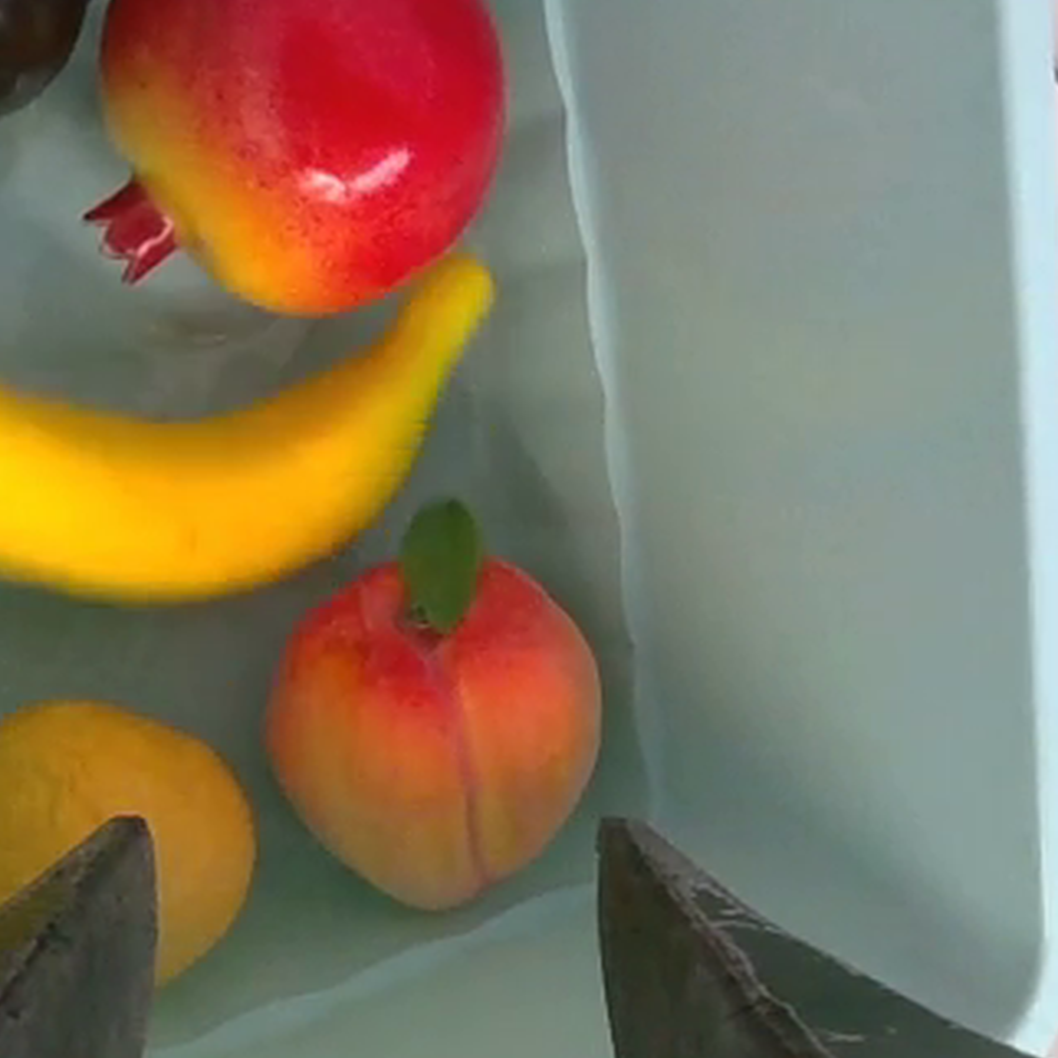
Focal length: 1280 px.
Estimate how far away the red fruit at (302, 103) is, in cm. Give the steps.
Physical size ≈ 7.3 cm
Edge pixels: (104, 92), (504, 116)
Size in the image = sqrt((504 - 104)^2 + (116 - 92)^2) = 401 px
Distance = focal length * physical size / size in the image = 1280 * 7.3 / 401 = 23.3 cm
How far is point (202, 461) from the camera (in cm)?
24.0
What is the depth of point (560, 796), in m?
0.270
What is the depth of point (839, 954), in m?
0.257
